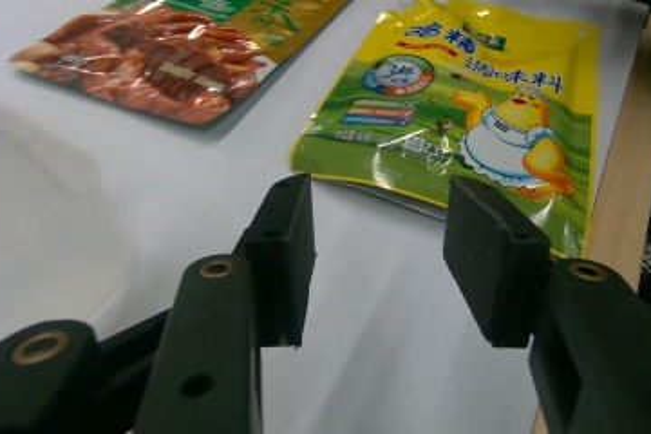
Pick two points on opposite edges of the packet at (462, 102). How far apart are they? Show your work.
Physical size ≈ 15.0 cm
Edges: (348, 66), (594, 145)
Apparent size = √((594 − 348)² + (145 − 66)²) = 258 px
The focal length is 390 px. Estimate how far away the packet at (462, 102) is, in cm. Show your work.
Distance = focal length × physical size / apparent size = 390 × 15.0 / 258 = 22.7 cm
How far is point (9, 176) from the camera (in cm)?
20.1
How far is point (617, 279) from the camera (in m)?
0.07
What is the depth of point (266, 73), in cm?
25.1
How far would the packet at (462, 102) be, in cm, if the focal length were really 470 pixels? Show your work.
Distance = focal length × physical size / apparent size = 470 × 15.0 / 258 = 27.3 cm
